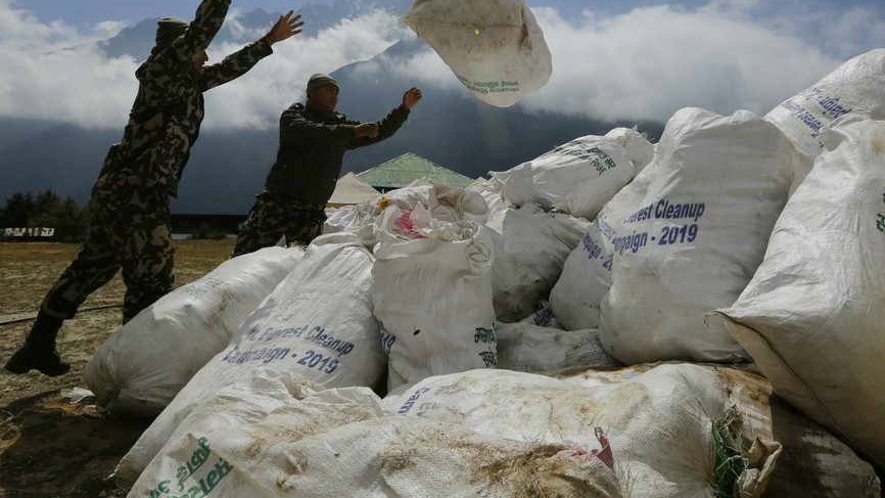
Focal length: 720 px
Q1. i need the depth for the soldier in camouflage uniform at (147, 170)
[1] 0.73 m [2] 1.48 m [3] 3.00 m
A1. [3]

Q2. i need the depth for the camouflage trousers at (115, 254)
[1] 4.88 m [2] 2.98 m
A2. [2]

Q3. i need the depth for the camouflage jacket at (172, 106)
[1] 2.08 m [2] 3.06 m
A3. [2]

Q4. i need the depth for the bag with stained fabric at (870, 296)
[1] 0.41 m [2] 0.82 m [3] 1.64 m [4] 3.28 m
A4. [3]

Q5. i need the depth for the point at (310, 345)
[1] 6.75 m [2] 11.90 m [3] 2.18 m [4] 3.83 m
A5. [3]

